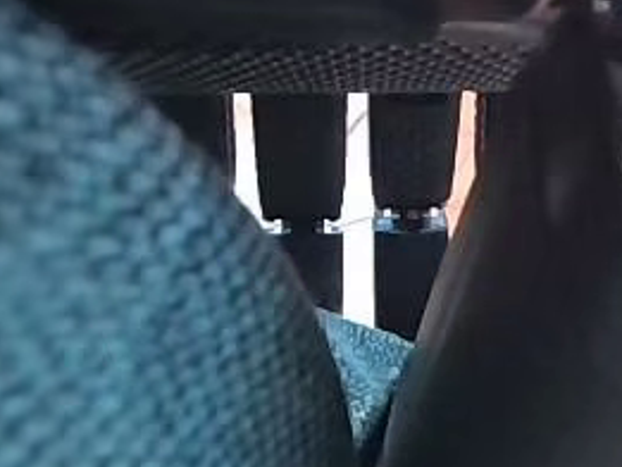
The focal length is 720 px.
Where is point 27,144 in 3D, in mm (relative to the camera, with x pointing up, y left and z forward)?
(7, 20, 55)

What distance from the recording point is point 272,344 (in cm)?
7.4

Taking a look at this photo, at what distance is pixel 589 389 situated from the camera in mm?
63

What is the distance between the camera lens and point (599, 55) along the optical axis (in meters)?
0.061

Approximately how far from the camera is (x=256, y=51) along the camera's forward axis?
0.083m

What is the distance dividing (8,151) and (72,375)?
0.017m

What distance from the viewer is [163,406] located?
0.210 ft

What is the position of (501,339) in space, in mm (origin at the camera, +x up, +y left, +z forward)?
(-10, -19, 70)

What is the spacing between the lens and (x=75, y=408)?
0.058 metres

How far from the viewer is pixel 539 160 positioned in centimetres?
6.6

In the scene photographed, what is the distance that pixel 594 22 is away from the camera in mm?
61

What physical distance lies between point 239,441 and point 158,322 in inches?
0.62

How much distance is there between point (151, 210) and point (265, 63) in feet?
0.105

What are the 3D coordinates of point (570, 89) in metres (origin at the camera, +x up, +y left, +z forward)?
(0.013, -0.024, 0.063)

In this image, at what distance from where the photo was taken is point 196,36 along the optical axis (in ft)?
0.219
